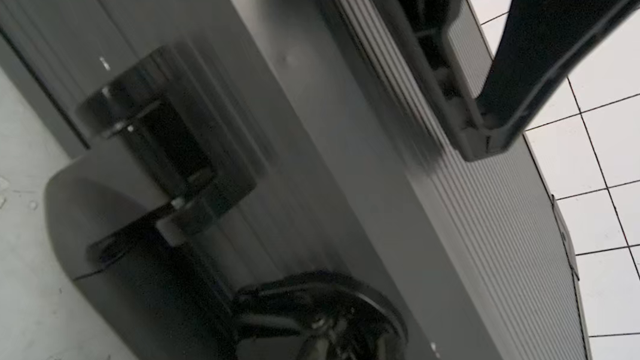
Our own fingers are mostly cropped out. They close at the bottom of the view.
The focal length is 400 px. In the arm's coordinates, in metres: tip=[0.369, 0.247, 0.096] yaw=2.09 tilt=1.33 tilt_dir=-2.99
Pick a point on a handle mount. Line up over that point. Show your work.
Handle mount: pixel (164, 140)
Where the gripper would land: (351, 358)
Gap right in the image ≈ -0.056 m
Gap up in the image ≈ 0.029 m
Image right, in the arm's axes = (cos(yaw), sin(yaw)) = (cos(2.09), sin(2.09)) = (-0.496, 0.868)
Image up, in the arm's axes = (-sin(yaw), cos(yaw)) = (-0.868, -0.496)
Move = gap right × image right + gap up × image up = -0.056 × (-0.496, 0.868) + 0.029 × (-0.868, -0.496) = (0.003, -0.063) m
Target = tip + move = (0.369, 0.247) + (0.003, -0.063) = (0.372, 0.184) m
Length of the move = √(0.003² + (-0.063)²) = 0.063 m
Lined up before moving (within 0.02 m)? 0.063 ≥ 0.02, so no
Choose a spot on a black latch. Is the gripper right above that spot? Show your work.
Black latch: pixel (318, 300)
Where the gripper would land: (351, 358)
Gap right in the image ≈ -0.010 m
Gap up in the image ≈ 0.010 m
Image right, in the arm's axes = (cos(yaw), sin(yaw)) = (cos(2.09), sin(2.09)) = (-0.496, 0.868)
Image up, in the arm's axes = (-sin(yaw), cos(yaw)) = (-0.868, -0.496)
Move = gap right × image right + gap up × image up = -0.010 × (-0.496, 0.868) + 0.010 × (-0.868, -0.496) = (-0.004, -0.014) m
Target = tip + move = (0.369, 0.247) + (-0.004, -0.014) = (0.365, 0.233) m
Length of the move = √((-0.004)² + (-0.014)²) = 0.015 m
Lined up (within 0.02 m)? 0.015 < 0.02, so yes
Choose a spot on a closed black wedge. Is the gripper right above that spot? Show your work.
Closed black wedge: pixel (491, 143)
Where the gripper would land: (351, 358)
Gap right in the image ≈ 0.013 m
Gap up in the image ≈ 0.050 m
Image right, in the arm's axes = (cos(yaw), sin(yaw)) = (cos(2.09), sin(2.09)) = (-0.496, 0.868)
Image up, in the arm's axes = (-sin(yaw), cos(yaw)) = (-0.868, -0.496)
Move = gap right × image right + gap up × image up = 0.013 × (-0.496, 0.868) + 0.050 × (-0.868, -0.496) = (-0.050, -0.014) m
Target = tip + move = (0.369, 0.247) + (-0.050, -0.014) = (0.319, 0.233) m
Length of the move = √((-0.050)² + (-0.014)²) = 0.052 m
Lined up (within 0.02 m)? 0.052 ≥ 0.02, so no
